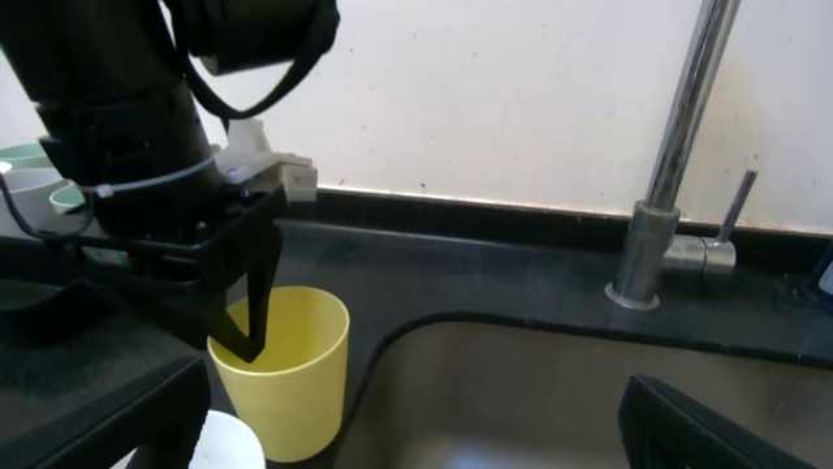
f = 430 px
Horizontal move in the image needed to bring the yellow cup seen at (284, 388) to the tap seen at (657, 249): right.
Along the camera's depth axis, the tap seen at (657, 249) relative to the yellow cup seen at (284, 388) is farther.
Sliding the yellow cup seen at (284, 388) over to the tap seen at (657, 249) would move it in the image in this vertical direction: up.
